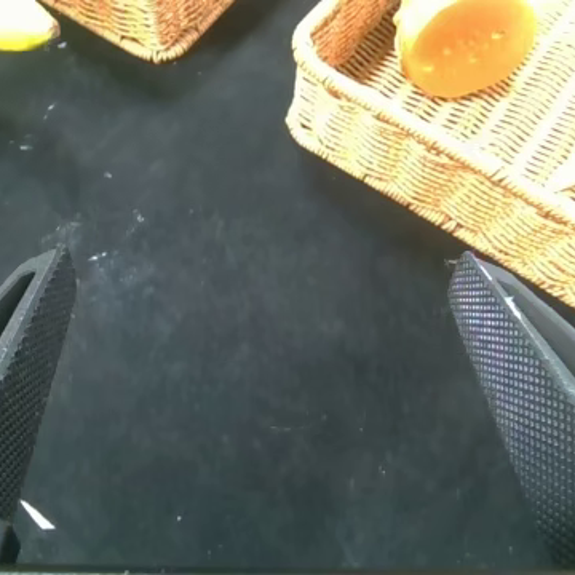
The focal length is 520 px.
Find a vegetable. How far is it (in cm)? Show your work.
Pixel: (467, 39)
Edges: (398, 48), (531, 48)
Apparent size = 531 − 398 = 133 px
Real size ≈ 7.5 cm
Depth = focal length × real size / apparent size = 520 × 7.5 / 133 = 29.3 cm
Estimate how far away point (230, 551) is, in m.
0.258
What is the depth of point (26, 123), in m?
0.363
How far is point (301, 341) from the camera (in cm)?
29.6
